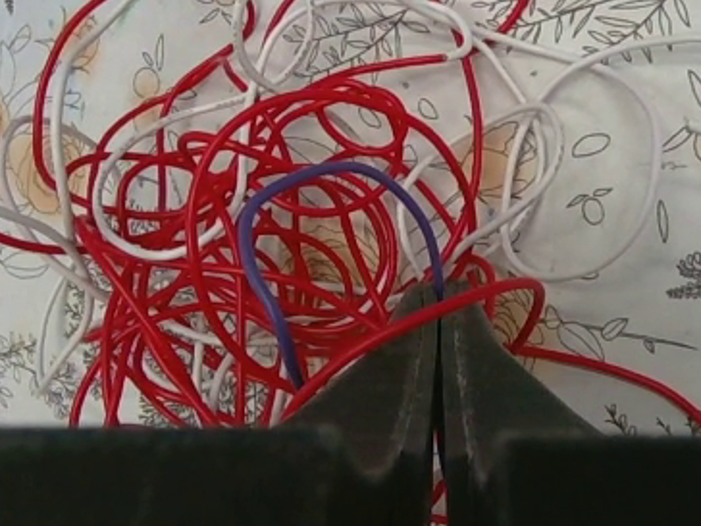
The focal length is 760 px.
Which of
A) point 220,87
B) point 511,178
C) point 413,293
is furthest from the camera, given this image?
point 220,87

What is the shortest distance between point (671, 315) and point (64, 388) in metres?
0.177

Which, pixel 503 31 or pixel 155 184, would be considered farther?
pixel 155 184

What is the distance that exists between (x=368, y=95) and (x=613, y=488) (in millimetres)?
145

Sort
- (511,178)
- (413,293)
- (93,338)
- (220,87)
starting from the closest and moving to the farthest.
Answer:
(413,293)
(511,178)
(220,87)
(93,338)

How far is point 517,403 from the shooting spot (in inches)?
3.43

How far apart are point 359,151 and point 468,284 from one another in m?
0.044

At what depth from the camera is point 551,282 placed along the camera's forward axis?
0.160 metres

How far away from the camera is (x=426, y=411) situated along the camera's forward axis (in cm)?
8.8

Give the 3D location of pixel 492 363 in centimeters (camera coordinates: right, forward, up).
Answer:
(1.9, 10.2, -1.3)

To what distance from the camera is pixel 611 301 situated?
0.502 feet

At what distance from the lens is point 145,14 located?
21.9 cm

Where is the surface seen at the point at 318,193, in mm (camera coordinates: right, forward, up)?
(-7, 183, 17)

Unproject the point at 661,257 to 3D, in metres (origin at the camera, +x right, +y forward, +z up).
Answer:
(0.063, 0.147, 0.001)

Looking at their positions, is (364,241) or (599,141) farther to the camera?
(364,241)

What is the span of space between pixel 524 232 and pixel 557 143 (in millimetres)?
21

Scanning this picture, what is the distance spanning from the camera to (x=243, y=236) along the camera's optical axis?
0.149 metres

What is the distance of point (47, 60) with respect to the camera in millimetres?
233

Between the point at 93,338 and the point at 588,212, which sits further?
the point at 93,338

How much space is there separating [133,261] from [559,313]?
0.093 m

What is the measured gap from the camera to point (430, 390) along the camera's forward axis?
0.095 meters

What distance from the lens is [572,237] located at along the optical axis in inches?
6.17

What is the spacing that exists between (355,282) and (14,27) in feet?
0.490
